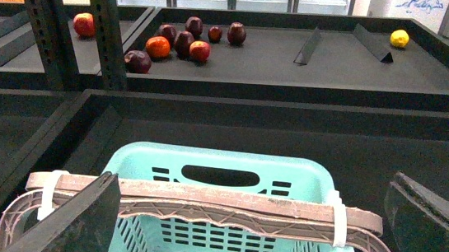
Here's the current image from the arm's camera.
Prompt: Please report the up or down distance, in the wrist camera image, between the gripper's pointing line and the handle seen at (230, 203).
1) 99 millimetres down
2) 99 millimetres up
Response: 1

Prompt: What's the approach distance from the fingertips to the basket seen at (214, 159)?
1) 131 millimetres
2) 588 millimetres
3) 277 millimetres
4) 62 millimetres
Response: 3

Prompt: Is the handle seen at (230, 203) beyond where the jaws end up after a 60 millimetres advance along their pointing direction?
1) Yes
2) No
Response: 1

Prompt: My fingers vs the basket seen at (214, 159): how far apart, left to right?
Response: 18 millimetres left

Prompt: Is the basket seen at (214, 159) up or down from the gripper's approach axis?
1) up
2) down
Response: 2

